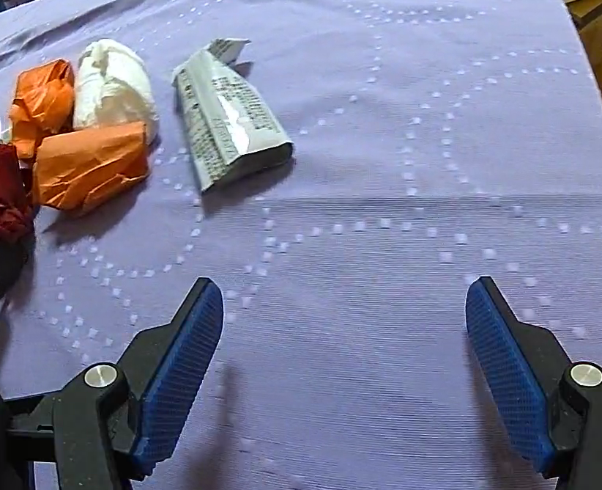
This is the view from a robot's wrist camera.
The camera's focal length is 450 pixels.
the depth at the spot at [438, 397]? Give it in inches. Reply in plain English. Roughly 4.5 in from the viewpoint.
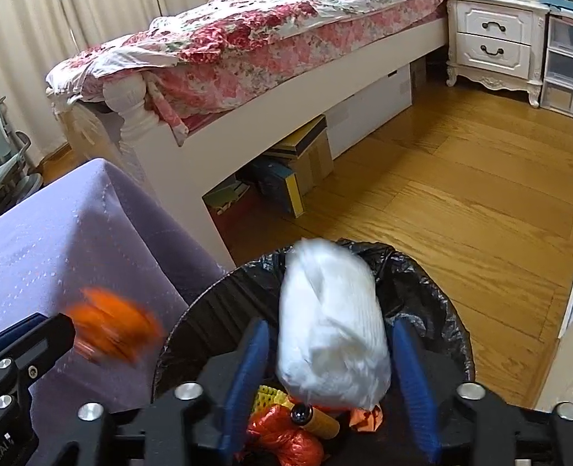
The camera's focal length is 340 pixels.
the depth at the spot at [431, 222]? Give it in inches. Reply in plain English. Roughly 37.3 in from the viewpoint.
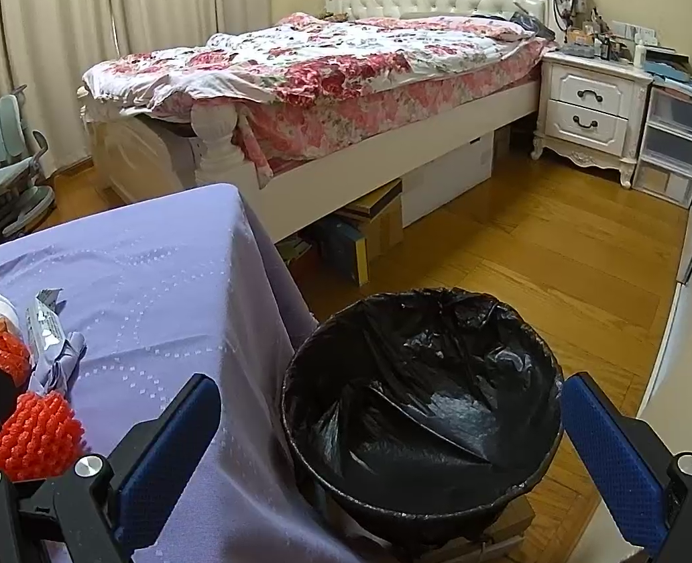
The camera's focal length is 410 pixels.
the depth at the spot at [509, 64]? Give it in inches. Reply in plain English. Roughly 55.1 in from the viewpoint.
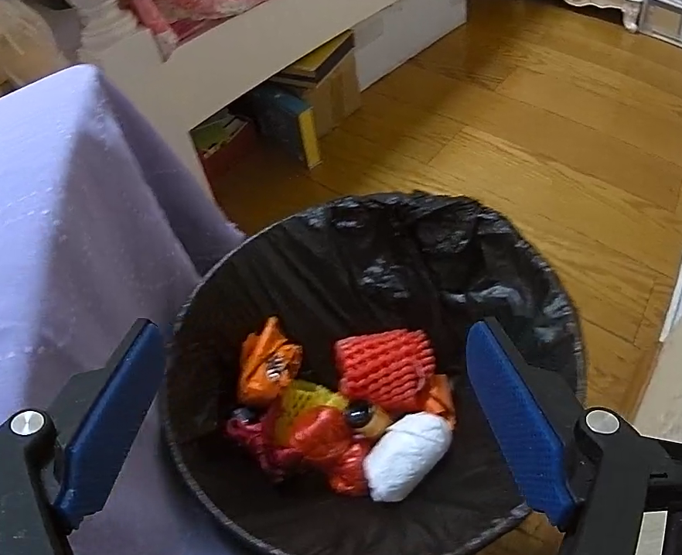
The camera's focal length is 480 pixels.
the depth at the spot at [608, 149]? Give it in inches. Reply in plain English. Roughly 40.7 in from the viewpoint.
